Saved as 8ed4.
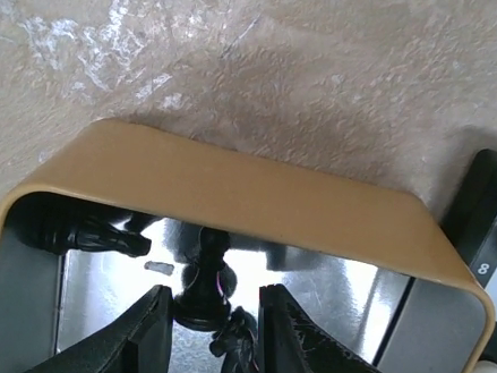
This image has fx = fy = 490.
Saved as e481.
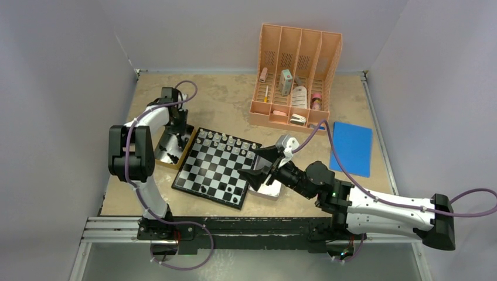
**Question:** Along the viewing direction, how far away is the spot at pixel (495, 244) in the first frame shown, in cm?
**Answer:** About 13.7 centimeters.

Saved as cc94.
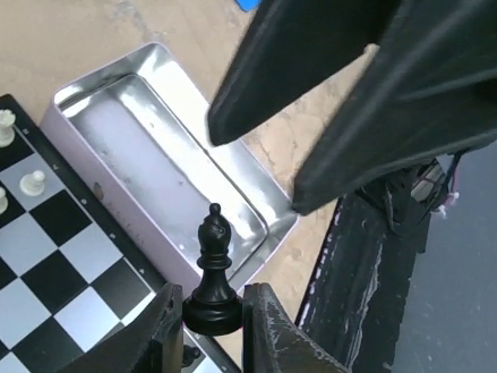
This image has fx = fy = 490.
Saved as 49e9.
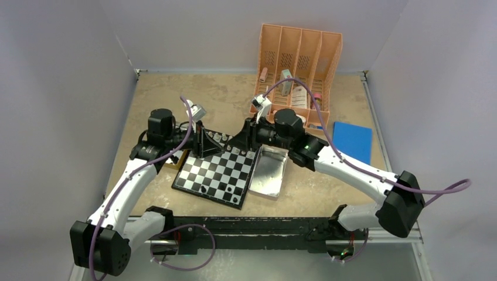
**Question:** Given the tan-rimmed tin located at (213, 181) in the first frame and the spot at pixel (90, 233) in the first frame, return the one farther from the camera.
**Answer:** The spot at pixel (90, 233) in the first frame.

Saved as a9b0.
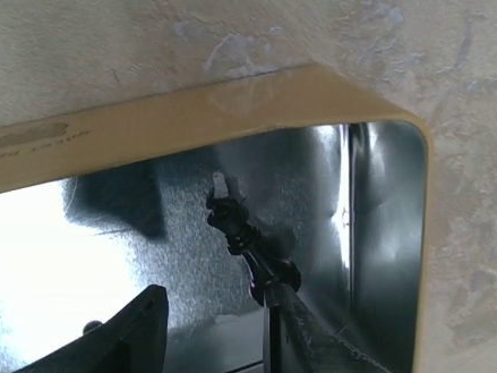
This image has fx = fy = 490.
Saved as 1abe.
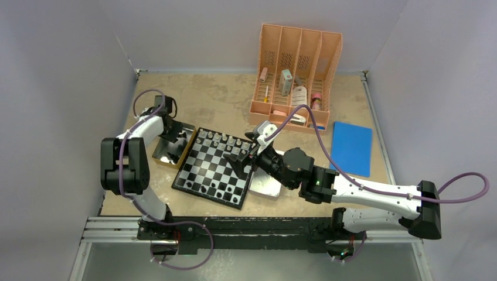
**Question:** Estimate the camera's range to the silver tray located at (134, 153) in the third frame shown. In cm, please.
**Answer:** About 40.2 centimeters.

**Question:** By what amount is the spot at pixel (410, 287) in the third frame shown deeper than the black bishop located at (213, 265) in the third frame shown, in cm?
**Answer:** About 37.7 centimeters.

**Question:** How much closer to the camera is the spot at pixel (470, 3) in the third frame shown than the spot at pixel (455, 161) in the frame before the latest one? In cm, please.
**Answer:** 7.8 centimeters.

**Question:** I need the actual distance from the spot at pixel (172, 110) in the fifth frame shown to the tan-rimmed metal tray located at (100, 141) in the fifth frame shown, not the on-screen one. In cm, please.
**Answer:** About 2.4 centimeters.

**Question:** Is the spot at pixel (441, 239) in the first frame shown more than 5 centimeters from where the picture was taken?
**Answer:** Yes.

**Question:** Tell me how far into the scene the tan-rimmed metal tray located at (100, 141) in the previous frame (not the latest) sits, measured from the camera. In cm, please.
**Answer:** About 11.1 centimeters.

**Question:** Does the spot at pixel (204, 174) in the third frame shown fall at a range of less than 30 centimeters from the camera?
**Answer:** No.

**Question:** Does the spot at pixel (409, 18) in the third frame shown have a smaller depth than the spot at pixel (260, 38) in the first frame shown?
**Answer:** Yes.

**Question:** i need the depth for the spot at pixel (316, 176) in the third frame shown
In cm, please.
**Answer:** About 12.1 centimeters.

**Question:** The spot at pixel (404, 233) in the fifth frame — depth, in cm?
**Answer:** About 14.0 centimeters.

